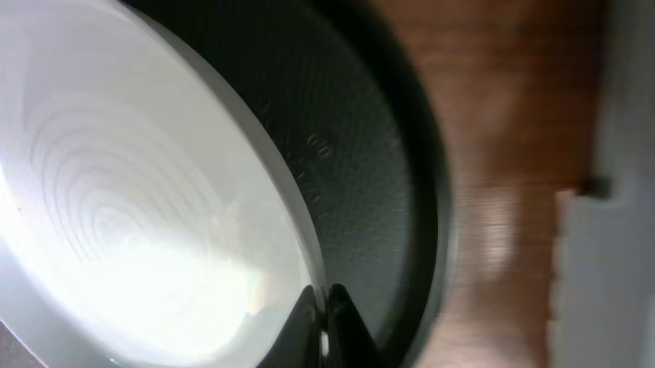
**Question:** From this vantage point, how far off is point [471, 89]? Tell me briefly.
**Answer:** Roughly 19.2 cm.

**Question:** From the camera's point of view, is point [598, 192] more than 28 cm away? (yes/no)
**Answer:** no

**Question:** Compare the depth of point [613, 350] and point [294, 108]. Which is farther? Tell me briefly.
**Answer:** Point [613, 350] sits farther back.

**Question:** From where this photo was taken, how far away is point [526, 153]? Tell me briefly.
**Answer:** It's roughly 20.3 cm from the lens.

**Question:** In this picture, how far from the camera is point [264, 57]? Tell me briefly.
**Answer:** Looks like 17.7 cm.

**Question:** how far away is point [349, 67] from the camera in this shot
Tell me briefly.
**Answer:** The depth is 18.0 cm.

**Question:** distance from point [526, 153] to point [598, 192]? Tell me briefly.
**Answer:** approx 5.4 cm

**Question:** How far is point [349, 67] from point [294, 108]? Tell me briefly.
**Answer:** Around 3.7 cm, point to point.

